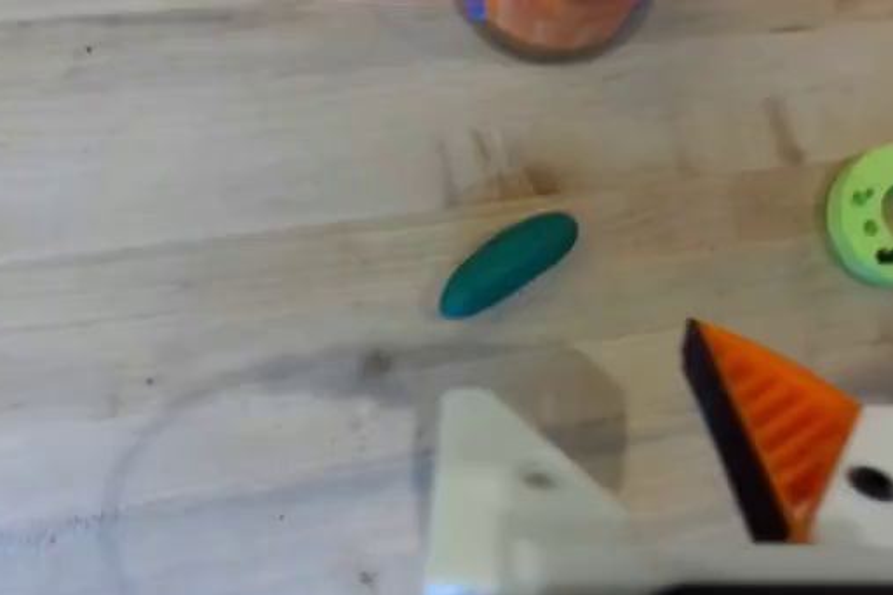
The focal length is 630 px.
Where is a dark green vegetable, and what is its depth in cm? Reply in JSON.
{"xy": [509, 263], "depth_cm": 35.2}
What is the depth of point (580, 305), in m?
0.388
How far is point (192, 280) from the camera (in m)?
0.361
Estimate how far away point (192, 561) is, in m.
0.346
